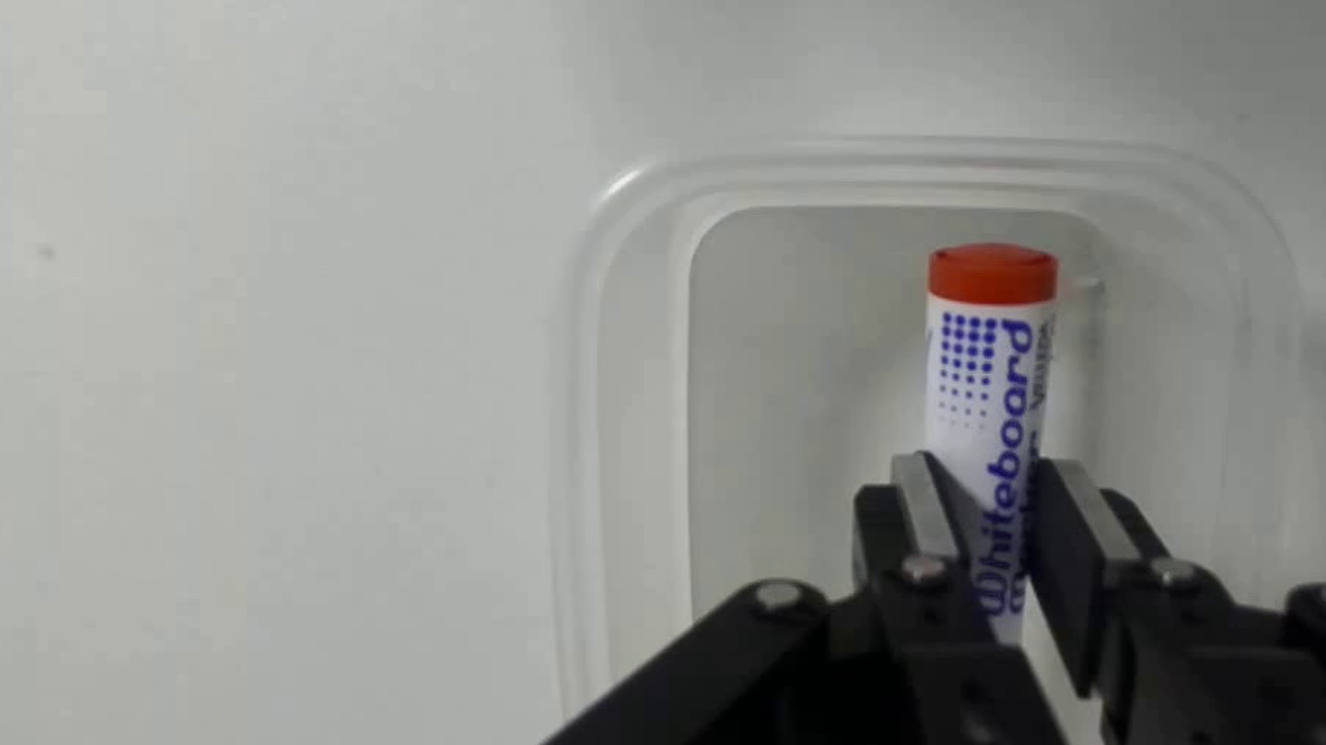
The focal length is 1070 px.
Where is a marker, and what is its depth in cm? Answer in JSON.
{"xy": [990, 377], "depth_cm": 16.2}
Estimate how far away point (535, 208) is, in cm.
20.8
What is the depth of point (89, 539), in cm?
23.0
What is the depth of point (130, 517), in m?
0.23
